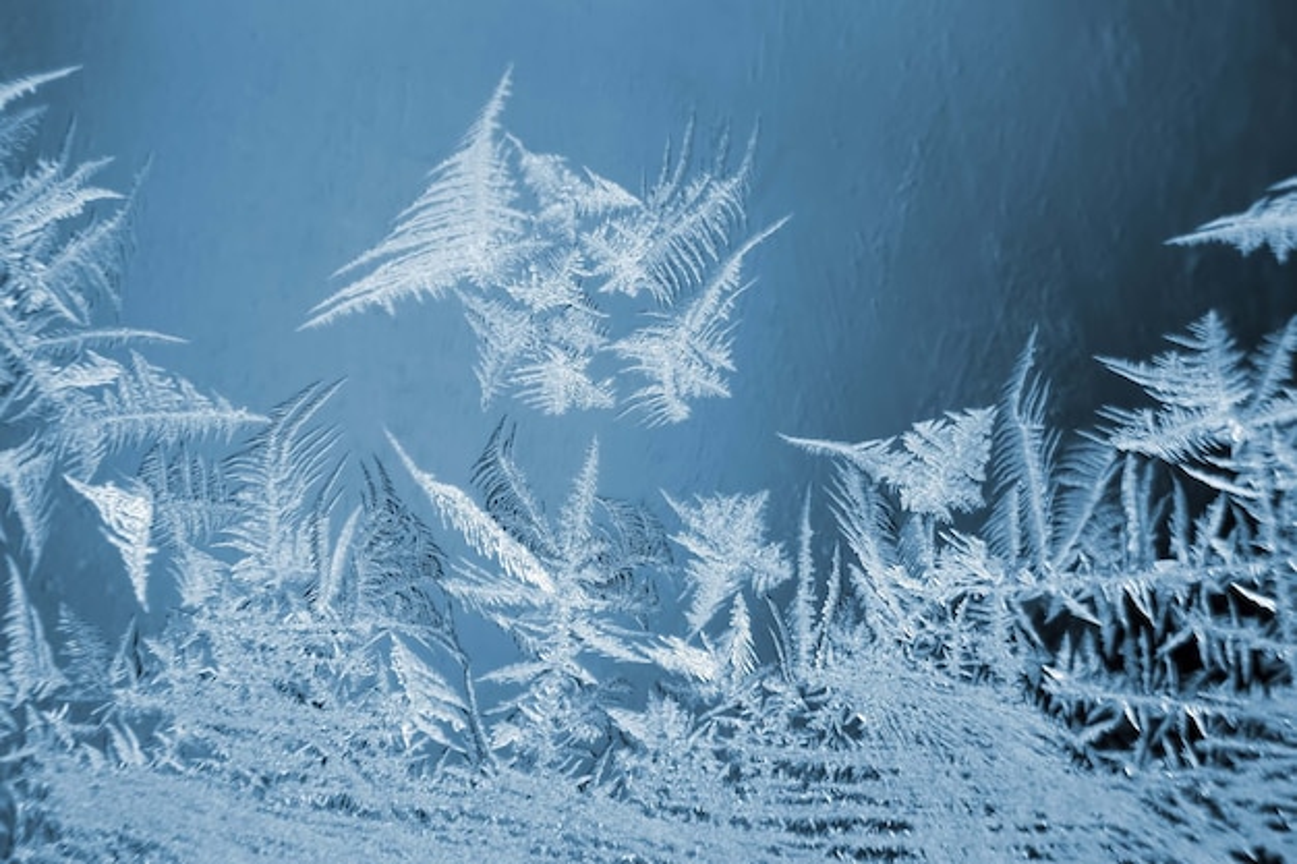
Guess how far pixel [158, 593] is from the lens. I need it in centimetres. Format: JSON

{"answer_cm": 12.8}

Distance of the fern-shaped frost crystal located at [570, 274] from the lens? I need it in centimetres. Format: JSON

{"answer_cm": 12.4}

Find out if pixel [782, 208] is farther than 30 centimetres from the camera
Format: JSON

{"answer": false}

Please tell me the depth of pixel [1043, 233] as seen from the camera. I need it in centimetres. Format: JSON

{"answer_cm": 12.3}

